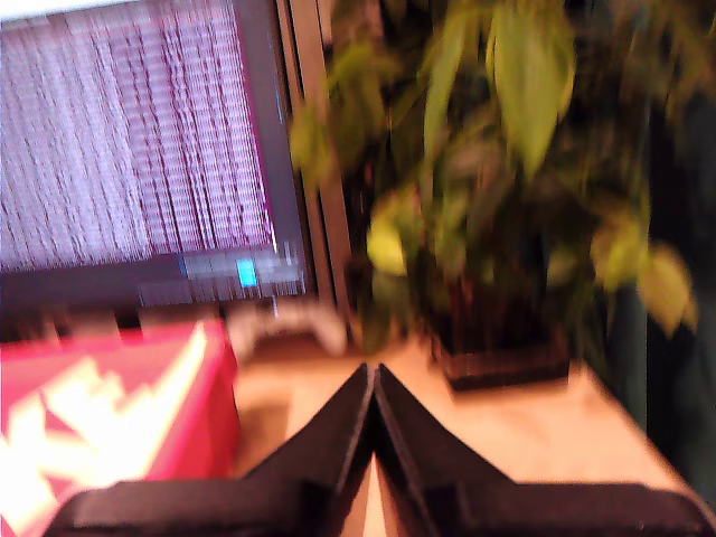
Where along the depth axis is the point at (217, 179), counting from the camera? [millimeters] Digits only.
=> 482
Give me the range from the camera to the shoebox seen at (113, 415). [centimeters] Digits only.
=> 36.7
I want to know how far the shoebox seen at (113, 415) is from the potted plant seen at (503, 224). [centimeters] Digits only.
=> 35.2
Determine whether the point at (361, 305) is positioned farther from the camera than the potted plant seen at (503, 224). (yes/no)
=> yes
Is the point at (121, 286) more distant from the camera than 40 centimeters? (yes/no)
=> yes
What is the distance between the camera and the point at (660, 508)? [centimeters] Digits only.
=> 5.4
